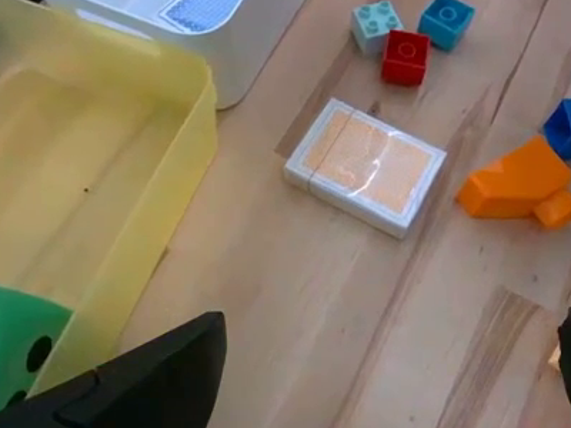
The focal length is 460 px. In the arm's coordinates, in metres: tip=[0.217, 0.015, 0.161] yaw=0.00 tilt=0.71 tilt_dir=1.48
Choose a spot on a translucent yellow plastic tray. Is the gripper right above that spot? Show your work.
Translucent yellow plastic tray: pixel (16, 173)
Where the gripper would land: (344, 386)
Offset right in the picture ≈ -0.221 m
Offset up in the picture ≈ 0.137 m
Picture right, in the arm's axes = (cos(yaw), sin(yaw)) = (cos(0.00), sin(0.00)) = (1.000, 0.000)
Picture up, in the arm's axes = (-sin(yaw), cos(yaw)) = (0.000, 1.000)
Move = offset right * picture right + offset up * picture up = -0.221 * (1.000, 0.000) + 0.137 * (0.000, 1.000) = (-0.221, 0.137) m
Goal = tip + move = (0.217, 0.015) + (-0.221, 0.137) = (-0.004, 0.152) m
Length of the move = sqrt((-0.221)^2 + 0.137^2) = 0.260 m
Lined up (within 0.02 m)? 0.260 >= 0.02, so no
